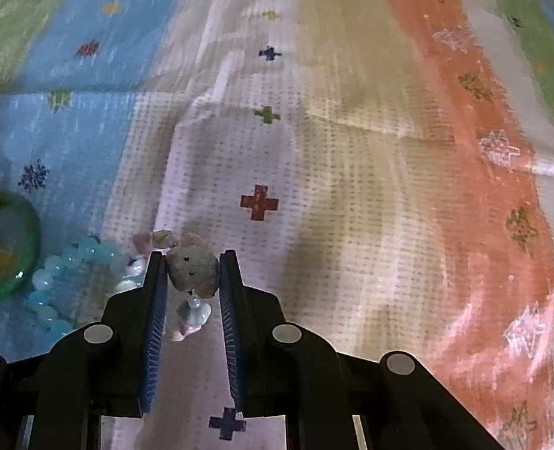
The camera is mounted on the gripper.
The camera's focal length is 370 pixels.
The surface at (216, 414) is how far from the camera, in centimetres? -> Depth: 15.4 centimetres.
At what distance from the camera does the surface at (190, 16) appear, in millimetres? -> Around 251 millimetres.
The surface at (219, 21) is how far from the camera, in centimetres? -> About 25.1 centimetres from the camera.
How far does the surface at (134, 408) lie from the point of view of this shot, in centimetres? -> 6.5 centimetres or so.
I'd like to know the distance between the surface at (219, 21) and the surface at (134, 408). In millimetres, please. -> I get 269 millimetres.
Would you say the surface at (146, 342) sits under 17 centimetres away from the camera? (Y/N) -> Y
